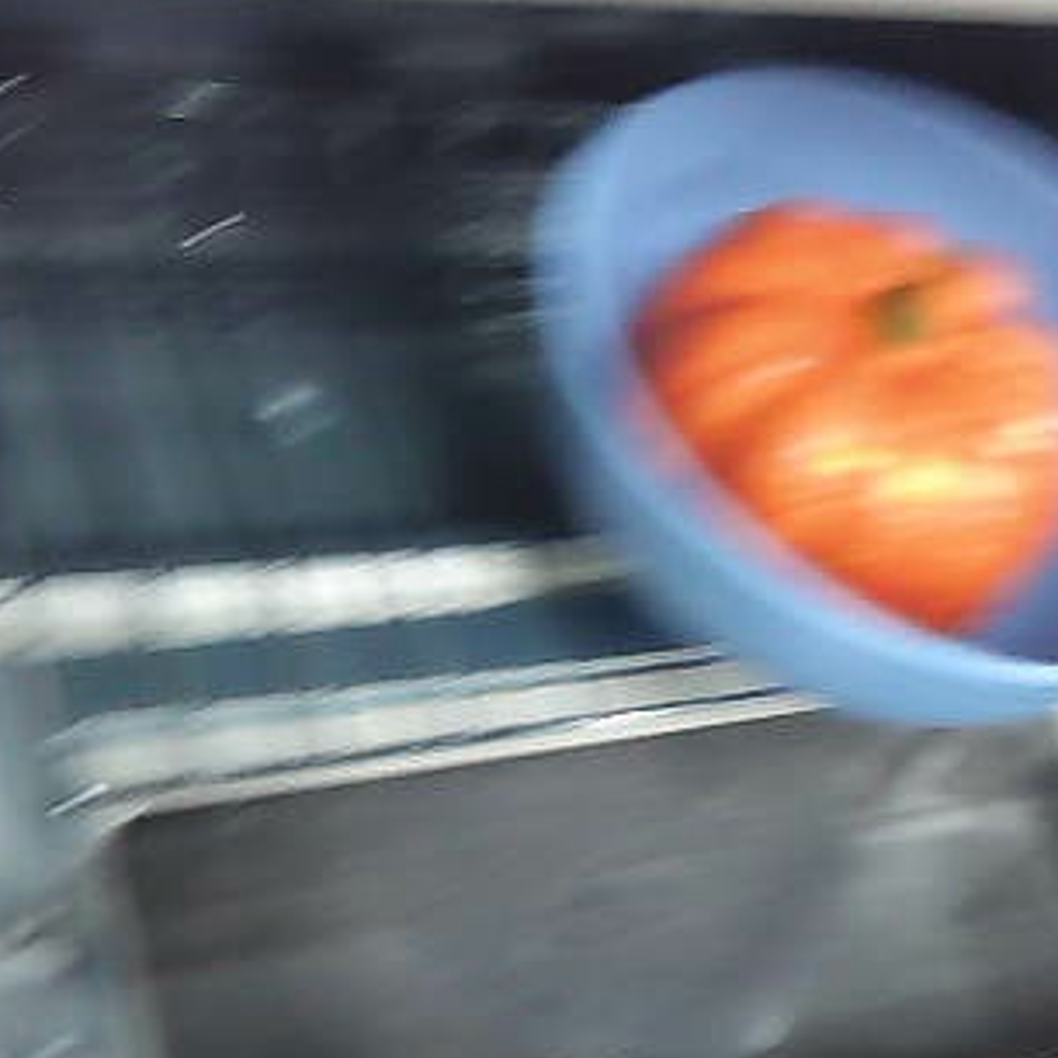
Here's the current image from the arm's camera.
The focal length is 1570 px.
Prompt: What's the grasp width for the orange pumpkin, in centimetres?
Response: 8.2 cm

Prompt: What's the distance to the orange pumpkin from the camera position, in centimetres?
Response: 26.8 cm

